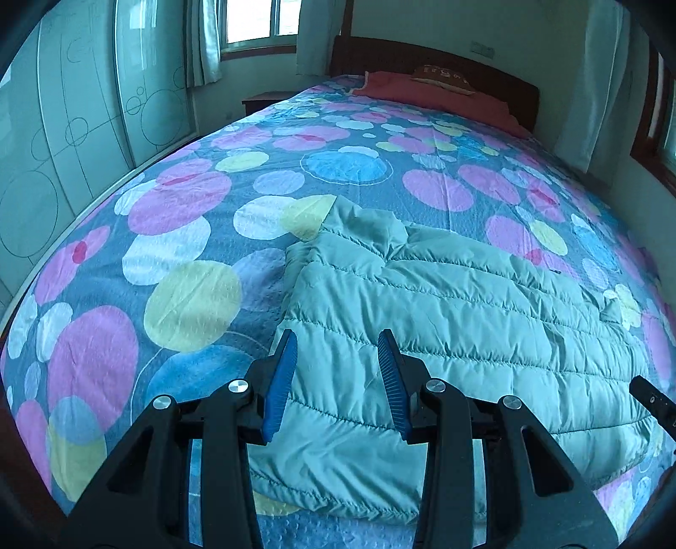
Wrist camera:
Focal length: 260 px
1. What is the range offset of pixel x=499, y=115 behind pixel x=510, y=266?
0.819 metres
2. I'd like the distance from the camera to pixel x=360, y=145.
0.530 metres
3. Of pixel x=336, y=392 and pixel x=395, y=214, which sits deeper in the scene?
Pixel x=395, y=214
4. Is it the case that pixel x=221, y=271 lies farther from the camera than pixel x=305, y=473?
Yes
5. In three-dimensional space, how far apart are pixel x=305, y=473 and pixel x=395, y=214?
0.319 metres
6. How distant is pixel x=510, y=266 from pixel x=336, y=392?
0.208 metres
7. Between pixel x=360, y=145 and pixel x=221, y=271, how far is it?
0.432 metres
